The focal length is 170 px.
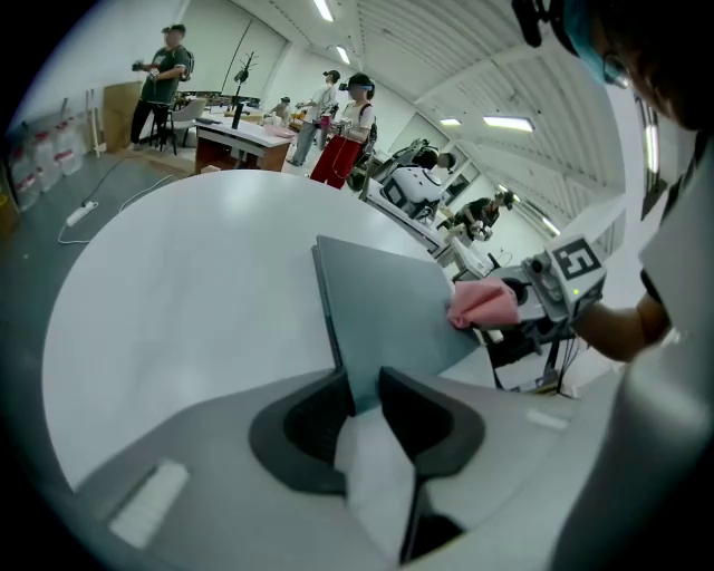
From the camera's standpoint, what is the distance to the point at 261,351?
0.319 feet

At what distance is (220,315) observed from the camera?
0.308ft

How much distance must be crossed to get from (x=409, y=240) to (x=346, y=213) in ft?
0.50

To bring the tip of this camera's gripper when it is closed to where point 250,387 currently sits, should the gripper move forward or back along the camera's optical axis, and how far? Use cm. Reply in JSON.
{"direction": "back", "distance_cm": 2.8}

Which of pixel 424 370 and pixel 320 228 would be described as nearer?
pixel 424 370

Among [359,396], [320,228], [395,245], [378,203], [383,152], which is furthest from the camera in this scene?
[383,152]

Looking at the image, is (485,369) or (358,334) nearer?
(358,334)

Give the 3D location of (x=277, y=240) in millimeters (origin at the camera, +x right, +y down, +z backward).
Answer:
(-87, -45, -156)

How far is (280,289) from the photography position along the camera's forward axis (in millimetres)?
130

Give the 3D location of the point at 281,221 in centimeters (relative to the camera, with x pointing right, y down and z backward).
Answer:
(-9.3, -7.3, -17.4)

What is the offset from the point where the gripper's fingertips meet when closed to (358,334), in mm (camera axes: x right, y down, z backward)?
(-12, -14, -23)

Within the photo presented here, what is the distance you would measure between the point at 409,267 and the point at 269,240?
178mm

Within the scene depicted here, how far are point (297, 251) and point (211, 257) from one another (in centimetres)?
7.9

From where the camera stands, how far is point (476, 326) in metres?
0.19

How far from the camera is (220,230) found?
12.5 cm

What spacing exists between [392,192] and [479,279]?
118.9 cm

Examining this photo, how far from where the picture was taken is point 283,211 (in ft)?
0.61

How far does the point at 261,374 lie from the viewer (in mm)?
90

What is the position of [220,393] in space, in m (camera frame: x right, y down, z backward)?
(-0.083, 0.063, -0.070)

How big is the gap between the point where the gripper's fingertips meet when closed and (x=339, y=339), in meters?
0.03

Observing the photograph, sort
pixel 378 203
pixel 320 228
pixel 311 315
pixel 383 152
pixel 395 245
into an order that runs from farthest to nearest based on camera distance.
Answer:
pixel 383 152 > pixel 378 203 > pixel 395 245 > pixel 320 228 > pixel 311 315

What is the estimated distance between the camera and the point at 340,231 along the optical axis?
22.2 cm

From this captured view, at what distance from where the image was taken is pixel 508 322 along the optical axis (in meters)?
0.16

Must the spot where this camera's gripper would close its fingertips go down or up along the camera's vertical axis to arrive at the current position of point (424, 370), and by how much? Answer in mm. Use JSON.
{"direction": "down", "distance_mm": 28}

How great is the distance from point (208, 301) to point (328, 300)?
91mm

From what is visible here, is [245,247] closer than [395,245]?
Yes

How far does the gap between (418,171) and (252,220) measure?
1.32 metres
